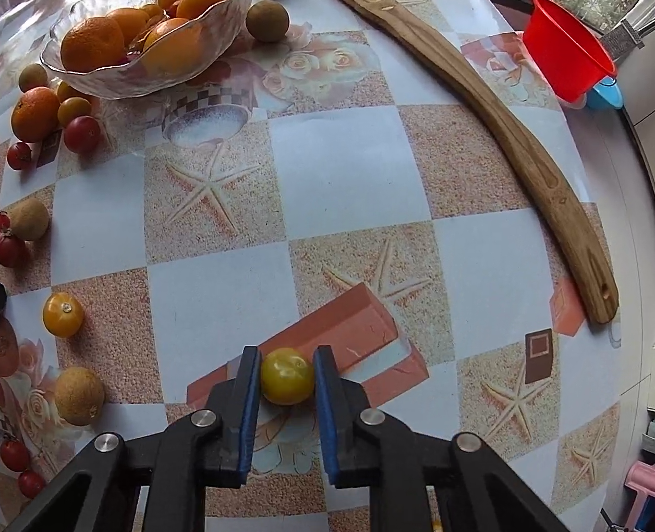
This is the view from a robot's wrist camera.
range to point x=154, y=154 (millimeters): 139
depth reading for point x=506, y=354 (millimeters): 133
point x=212, y=162 camera range (millimeters): 139
camera-nearest of point x=191, y=464 and point x=300, y=303: point x=191, y=464
camera range to point x=521, y=233 (millimeters): 142
viewer distance to point x=239, y=383 (millimeters): 94
